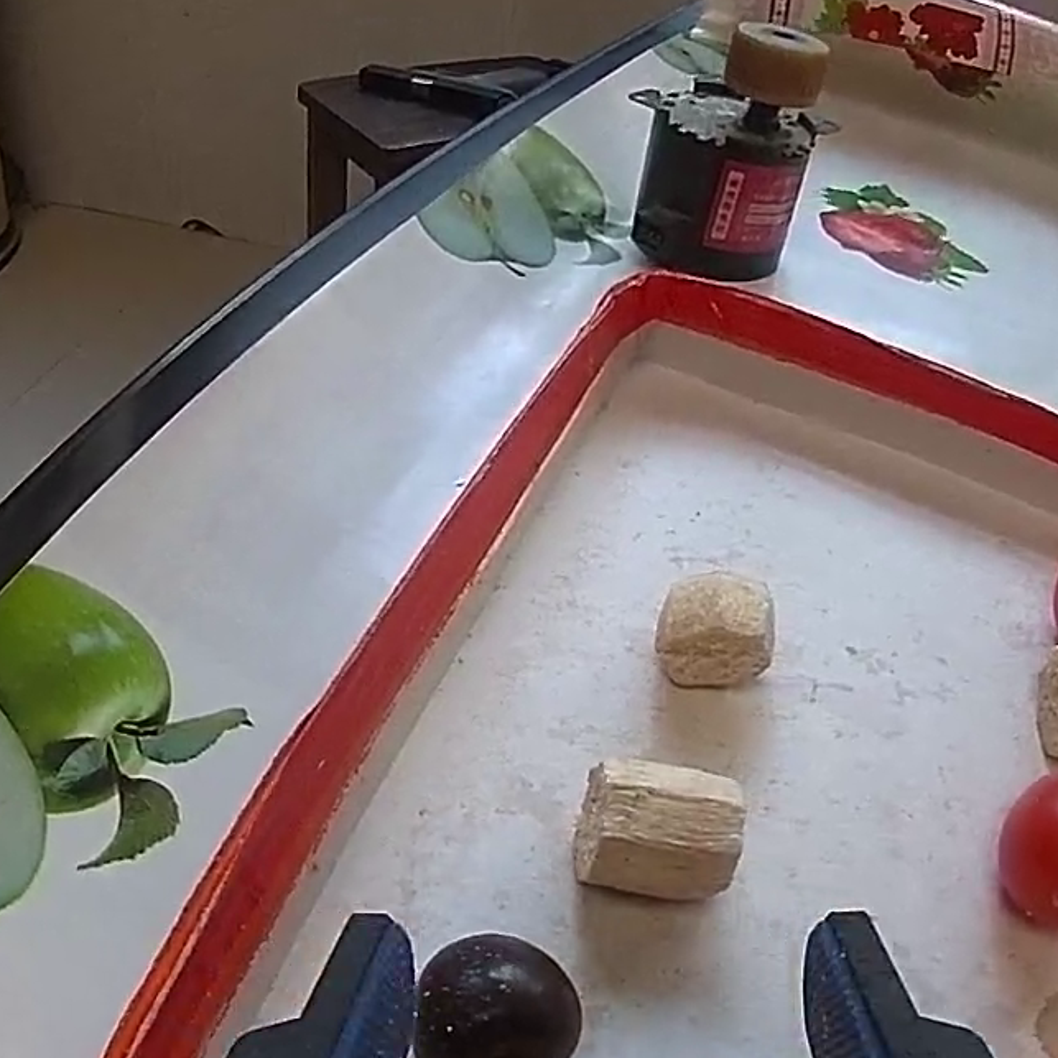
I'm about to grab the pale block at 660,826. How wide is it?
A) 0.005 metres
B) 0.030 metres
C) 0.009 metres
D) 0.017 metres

B

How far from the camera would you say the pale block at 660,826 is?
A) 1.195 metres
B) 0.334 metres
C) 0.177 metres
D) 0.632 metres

C

